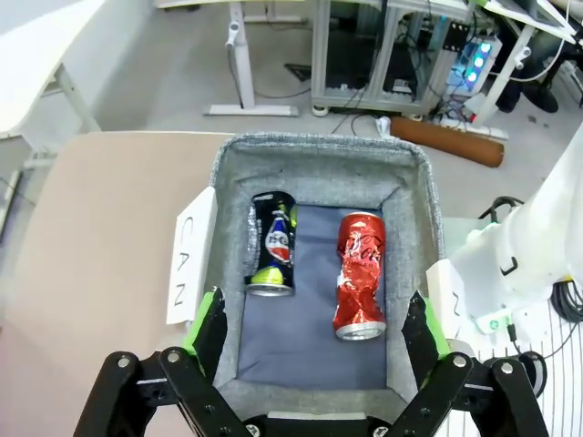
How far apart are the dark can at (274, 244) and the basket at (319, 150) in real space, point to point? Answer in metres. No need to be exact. 0.11m.
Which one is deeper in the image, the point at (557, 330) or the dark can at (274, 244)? The point at (557, 330).
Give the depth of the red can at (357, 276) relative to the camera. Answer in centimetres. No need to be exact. 33cm.
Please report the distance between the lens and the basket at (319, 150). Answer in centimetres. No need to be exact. 36cm.
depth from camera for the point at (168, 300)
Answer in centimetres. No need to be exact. 33cm.
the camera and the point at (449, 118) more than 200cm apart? No.
